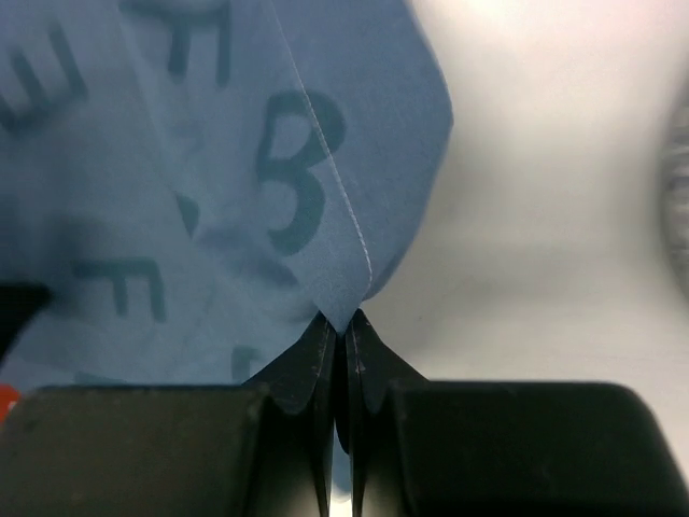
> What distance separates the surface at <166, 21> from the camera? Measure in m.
The camera is 0.205 meters from the surface at <166, 21>.
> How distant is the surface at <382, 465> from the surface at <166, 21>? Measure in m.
Around 0.233 meters.
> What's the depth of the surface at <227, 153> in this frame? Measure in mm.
211 millimeters from the camera.
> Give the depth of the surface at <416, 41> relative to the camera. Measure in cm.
19.0 centimeters, roughly.
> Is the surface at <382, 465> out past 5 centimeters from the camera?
no
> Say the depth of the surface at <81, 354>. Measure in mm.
I'd estimate 257 millimeters.
